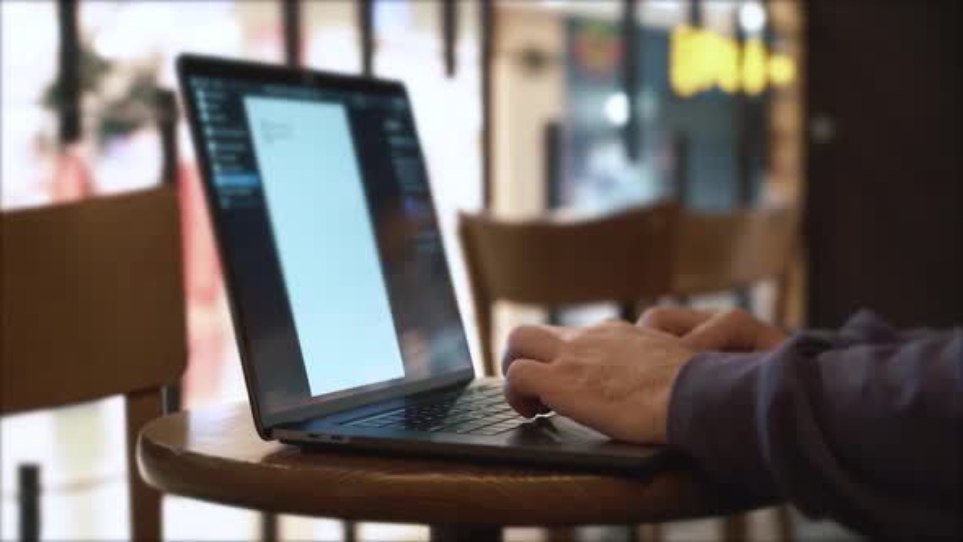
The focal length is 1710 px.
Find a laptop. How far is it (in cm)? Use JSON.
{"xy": [351, 275], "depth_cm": 132.3}
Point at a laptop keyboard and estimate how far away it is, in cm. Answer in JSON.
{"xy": [451, 413], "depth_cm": 122.8}
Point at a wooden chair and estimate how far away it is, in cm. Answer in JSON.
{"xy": [567, 262], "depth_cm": 258.7}
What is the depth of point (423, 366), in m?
1.361
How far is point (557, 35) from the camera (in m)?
3.429
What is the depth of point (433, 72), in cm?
286.5
